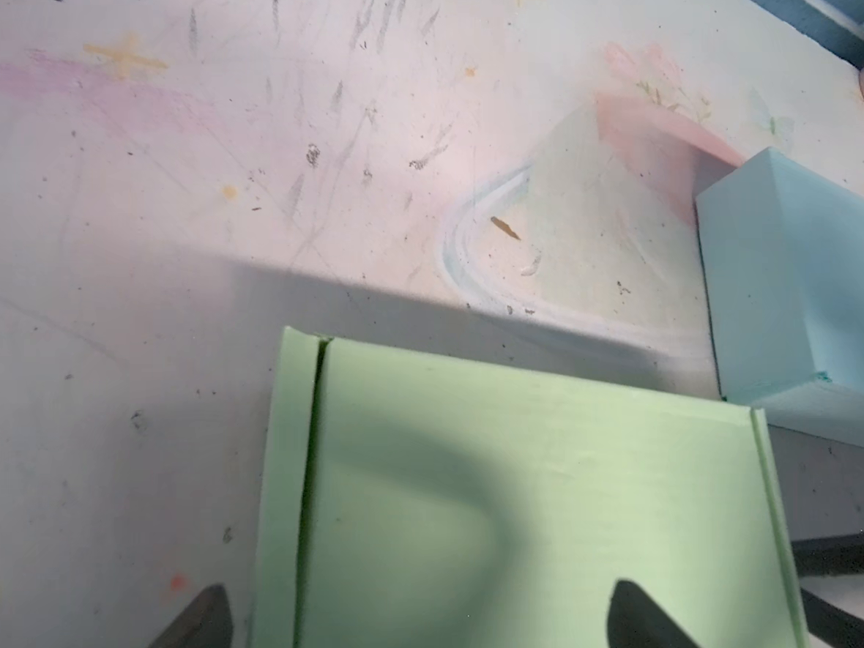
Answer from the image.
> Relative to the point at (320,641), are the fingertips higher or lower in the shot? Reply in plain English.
In the shot, the fingertips appear higher than the point at (320,641).
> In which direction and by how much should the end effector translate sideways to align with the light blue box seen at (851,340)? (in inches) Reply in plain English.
Roughly 7.1 in to the right.
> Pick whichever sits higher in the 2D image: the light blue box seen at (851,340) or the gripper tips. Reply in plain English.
In the 2D image, the light blue box seen at (851,340) appears higher than the gripper tips.
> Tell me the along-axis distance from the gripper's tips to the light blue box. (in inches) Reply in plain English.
The light blue box: 4.5 in.
